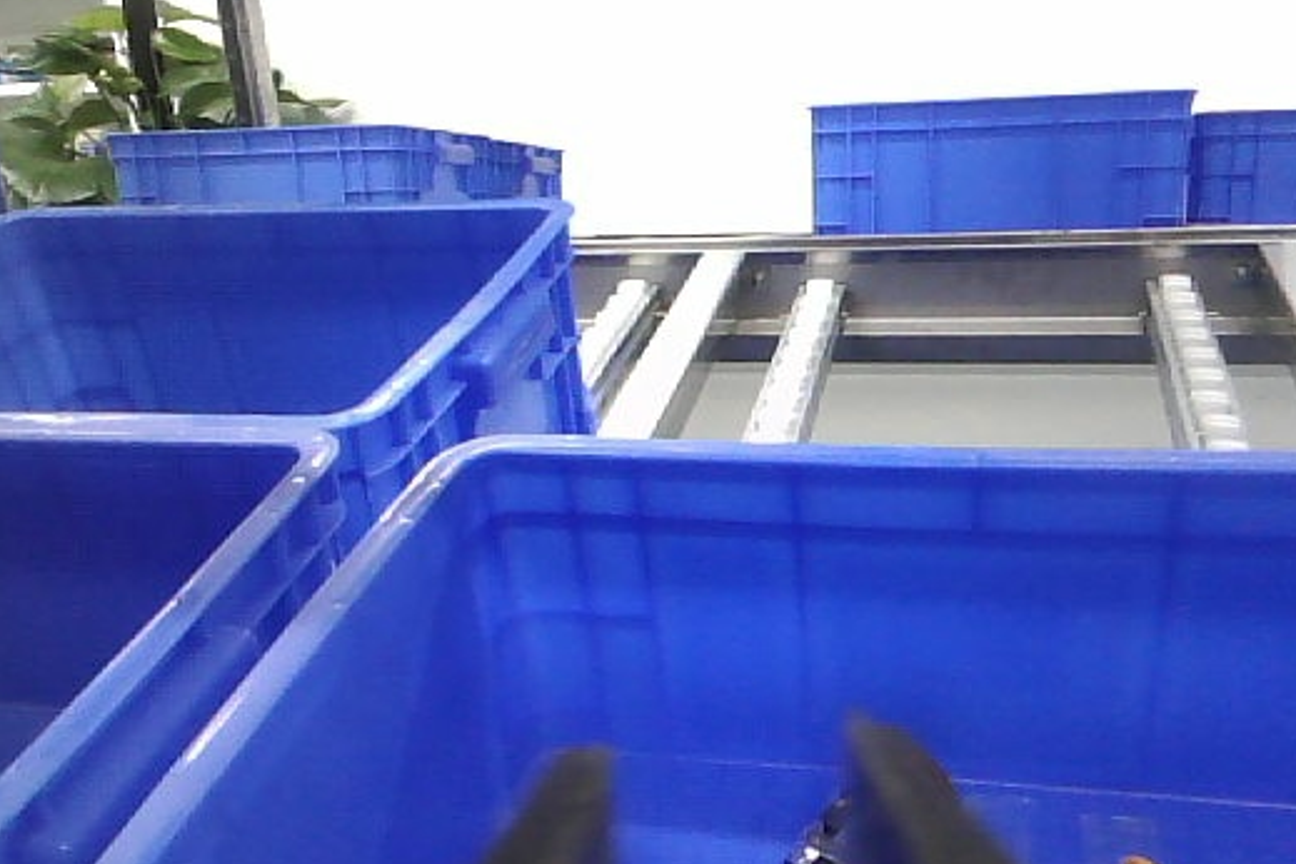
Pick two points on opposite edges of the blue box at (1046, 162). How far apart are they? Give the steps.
Real size ≈ 41.6 cm
Endpoints: (816, 172), (1187, 157)
Apparent size = √((1187 - 816)² + (172 - 157)²) = 371 px
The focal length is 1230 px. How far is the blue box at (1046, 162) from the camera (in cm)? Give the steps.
Depth = focal length · real size / apparent size = 1230 · 41.6 / 371 = 137.9 cm
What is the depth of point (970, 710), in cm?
51.1
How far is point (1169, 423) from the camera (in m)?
0.91
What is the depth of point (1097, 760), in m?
0.51
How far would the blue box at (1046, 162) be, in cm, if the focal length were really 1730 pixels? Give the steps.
Depth = focal length · real size / apparent size = 1730 · 41.6 / 371 = 194.0 cm
